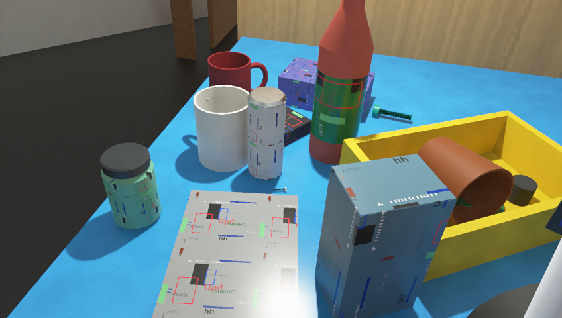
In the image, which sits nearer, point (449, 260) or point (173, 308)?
point (173, 308)

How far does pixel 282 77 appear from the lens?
771 millimetres

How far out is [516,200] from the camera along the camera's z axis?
1.958ft

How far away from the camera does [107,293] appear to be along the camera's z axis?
46.1cm

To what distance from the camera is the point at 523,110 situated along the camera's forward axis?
32.63 inches

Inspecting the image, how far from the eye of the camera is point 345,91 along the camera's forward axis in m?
0.58

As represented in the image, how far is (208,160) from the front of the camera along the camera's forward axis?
0.63 m

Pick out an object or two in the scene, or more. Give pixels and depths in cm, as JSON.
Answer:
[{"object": "mug", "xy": [222, 128], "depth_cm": 58.9}, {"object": "box", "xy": [380, 234], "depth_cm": 36.4}, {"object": "cup", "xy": [462, 173], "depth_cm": 49.6}, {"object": "jar", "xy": [130, 185], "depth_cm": 48.7}]

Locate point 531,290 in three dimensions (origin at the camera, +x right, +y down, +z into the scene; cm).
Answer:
(17.9, 9.4, 29.6)

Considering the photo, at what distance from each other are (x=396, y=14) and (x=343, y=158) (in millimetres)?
520

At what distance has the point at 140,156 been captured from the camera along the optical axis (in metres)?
0.50

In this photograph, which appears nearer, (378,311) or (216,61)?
(378,311)

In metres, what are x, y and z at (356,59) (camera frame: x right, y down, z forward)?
(0.102, -0.133, 0.556)

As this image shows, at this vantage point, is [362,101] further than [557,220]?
Yes

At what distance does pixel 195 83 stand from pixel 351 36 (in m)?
2.42

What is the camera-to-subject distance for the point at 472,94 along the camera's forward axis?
87.5cm

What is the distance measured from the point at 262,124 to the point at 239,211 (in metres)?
0.12

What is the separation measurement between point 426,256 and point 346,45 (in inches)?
11.39
